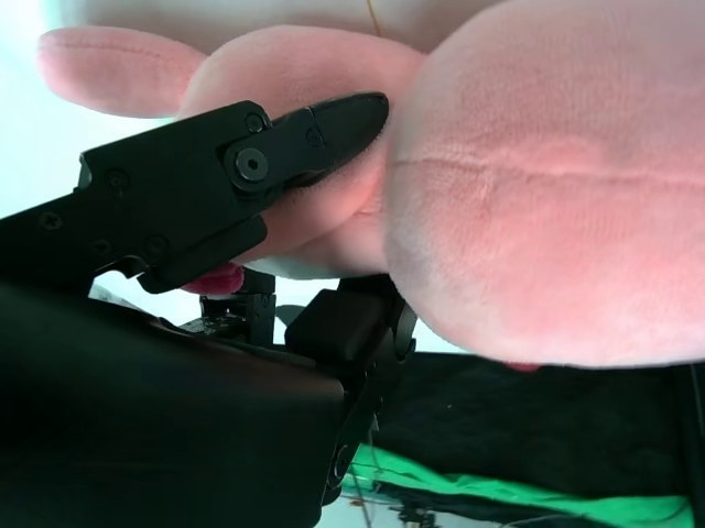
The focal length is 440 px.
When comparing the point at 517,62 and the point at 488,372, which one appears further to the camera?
the point at 488,372

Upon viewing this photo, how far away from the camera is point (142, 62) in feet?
0.421

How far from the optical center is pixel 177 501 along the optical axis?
6.3 cm

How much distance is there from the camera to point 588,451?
526mm

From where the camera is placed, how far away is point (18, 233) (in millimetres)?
61

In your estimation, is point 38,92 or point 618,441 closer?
point 38,92

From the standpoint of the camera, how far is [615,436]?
0.530m

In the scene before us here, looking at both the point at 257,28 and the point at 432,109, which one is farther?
the point at 257,28

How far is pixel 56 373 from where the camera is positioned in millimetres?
53

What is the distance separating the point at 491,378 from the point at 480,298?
1.740ft

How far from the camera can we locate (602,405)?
1.794ft

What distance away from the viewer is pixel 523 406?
1.836 ft

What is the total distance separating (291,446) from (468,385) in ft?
1.798

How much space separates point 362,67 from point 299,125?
3.5 centimetres

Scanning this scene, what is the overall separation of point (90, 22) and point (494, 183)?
0.563ft

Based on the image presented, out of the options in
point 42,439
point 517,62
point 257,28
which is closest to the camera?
point 42,439

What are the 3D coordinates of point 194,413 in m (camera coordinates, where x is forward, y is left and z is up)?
(0.062, 0.023, -0.021)

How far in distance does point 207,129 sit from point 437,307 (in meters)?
0.060

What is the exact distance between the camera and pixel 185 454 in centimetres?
6.2

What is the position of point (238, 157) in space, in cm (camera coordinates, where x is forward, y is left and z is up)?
(7.7, 2.1, 1.9)

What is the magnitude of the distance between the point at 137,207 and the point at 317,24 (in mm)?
116

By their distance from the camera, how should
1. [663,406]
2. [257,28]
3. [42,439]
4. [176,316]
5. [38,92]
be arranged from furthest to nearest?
[663,406], [176,316], [38,92], [257,28], [42,439]

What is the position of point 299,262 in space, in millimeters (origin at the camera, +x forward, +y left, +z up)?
(121, 16, 1)
